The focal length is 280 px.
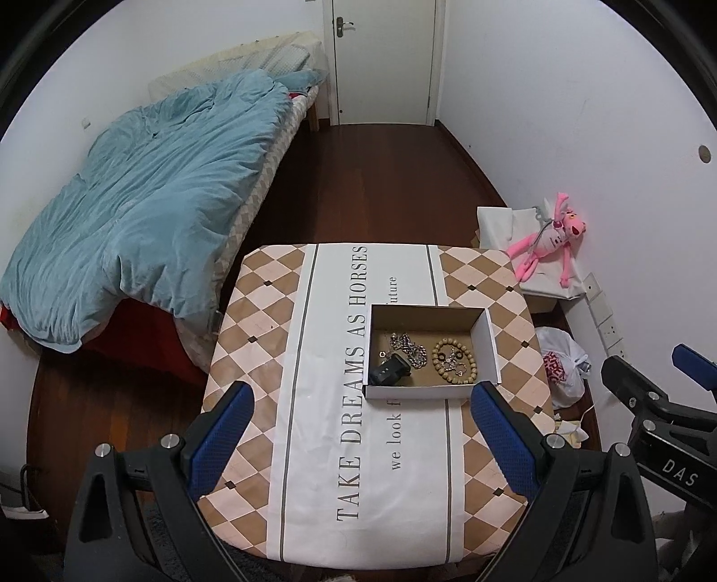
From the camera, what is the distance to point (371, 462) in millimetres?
331

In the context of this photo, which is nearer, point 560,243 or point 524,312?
point 524,312

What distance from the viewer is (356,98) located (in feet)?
6.084

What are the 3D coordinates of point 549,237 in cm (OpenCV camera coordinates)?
(67.1, -23.8, 79.2)

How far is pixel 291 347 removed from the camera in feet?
1.414

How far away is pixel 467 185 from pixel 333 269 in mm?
1395

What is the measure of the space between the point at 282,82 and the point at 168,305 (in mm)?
1634

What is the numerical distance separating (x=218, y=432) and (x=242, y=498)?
1.113 feet

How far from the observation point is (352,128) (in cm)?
203.9

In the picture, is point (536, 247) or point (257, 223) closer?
point (536, 247)

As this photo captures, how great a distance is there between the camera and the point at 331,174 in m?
1.550

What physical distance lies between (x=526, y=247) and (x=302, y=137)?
1938 millimetres

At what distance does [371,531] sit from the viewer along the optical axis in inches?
10.76

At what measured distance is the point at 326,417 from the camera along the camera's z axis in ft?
1.206

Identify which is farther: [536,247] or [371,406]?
[536,247]

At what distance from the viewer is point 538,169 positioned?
0.902 meters

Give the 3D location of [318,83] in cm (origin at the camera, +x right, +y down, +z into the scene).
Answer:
(-30.4, -161.9, 151.4)

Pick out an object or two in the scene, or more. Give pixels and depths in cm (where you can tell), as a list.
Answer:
- metal chain [410,347]
- shallow cardboard box [488,344]: 36.5 cm
- black band [388,370]
- table [323,447]: 34.3 cm
- wooden bead bracelet [453,361]
